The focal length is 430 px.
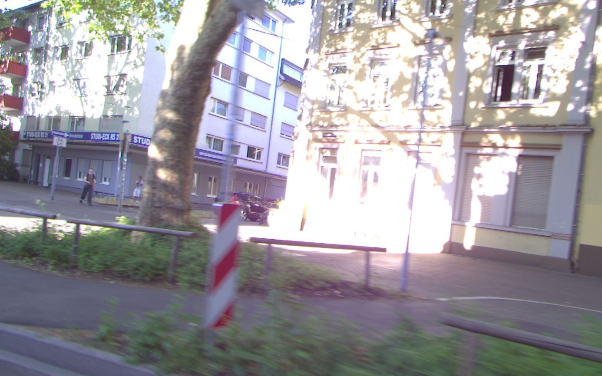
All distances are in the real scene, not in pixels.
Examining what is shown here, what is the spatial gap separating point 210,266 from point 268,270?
975 millimetres

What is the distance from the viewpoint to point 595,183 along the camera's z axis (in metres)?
12.9

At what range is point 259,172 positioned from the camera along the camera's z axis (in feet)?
128

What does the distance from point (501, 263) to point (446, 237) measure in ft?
7.54

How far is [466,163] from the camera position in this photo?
16.0 meters

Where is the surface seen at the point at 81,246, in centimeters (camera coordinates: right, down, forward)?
(-363, 95, 757)

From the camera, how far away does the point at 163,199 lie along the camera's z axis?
911cm

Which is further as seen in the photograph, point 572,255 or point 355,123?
point 355,123

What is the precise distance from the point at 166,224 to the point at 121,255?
2.11m

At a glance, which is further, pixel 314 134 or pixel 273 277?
pixel 314 134

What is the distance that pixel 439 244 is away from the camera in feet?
52.2

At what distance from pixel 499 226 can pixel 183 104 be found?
11417mm

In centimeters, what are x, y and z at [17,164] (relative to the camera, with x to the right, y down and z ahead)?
(-2462, -188, 4079)

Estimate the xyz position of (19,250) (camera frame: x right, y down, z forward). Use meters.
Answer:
(-4.50, 0.98, 7.40)

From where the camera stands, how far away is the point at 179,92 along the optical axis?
9.05 metres

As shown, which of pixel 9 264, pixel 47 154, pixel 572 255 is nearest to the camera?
pixel 9 264

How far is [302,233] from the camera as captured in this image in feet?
63.3

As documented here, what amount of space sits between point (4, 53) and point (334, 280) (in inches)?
1735

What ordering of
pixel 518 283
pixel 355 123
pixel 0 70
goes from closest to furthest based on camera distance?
pixel 518 283
pixel 355 123
pixel 0 70

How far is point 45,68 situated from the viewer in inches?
1529

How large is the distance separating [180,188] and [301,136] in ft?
40.1

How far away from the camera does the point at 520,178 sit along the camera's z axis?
48.2 feet

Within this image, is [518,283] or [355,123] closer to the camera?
[518,283]
